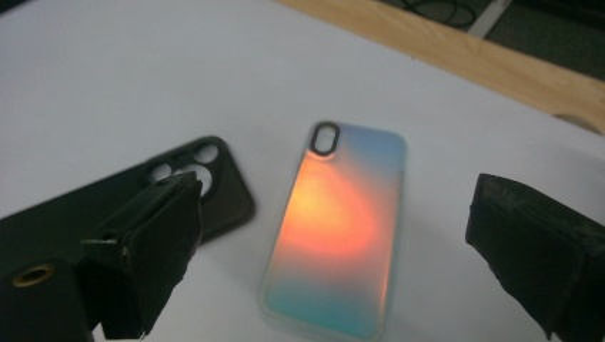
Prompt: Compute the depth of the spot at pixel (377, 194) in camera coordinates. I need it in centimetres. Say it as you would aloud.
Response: Twenty-two centimetres.

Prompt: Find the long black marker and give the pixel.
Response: Not in the image.

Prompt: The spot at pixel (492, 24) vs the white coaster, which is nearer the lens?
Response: Not found.

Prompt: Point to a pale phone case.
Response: (336, 228)

